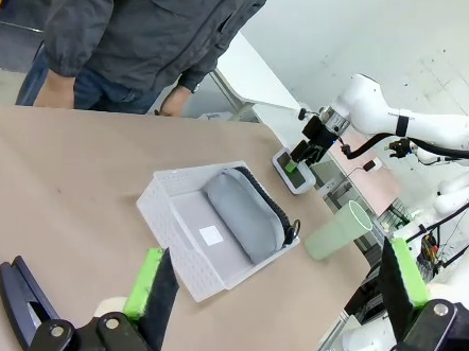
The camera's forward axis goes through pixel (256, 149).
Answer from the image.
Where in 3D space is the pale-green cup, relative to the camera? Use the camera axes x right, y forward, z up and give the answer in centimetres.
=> (19.7, 89.9, -19.7)
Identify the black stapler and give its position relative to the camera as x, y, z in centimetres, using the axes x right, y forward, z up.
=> (-25.6, 33.9, -16.3)
